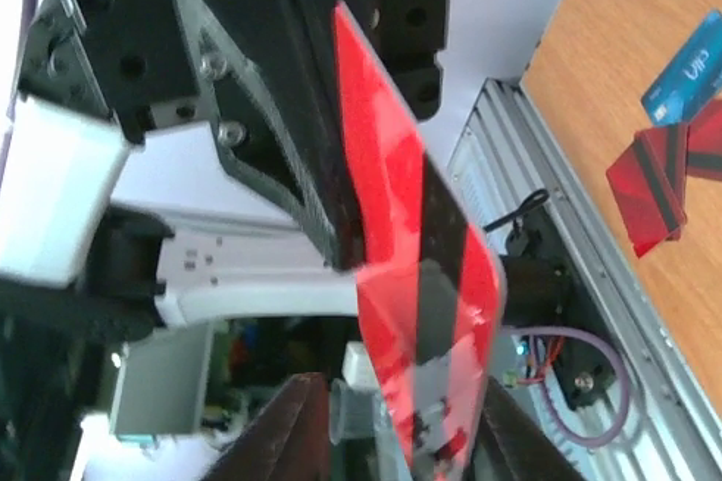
Q1. Give the horizontal offset in the image from the fingertips to the red card at column 668, row 139.
A1. Right 202mm

Q2. From the jaws, how far left or right is the blue card at column 713, row 53?
A2. Right 219mm

Q3. How much more forward travel do the fingers need to be level with the blue card at column 713, row 53?
A3. Approx. 327mm

Q4. How far ahead along the tool axis is the red card at column 668, row 139 from the TCP?
A4. Approx. 330mm

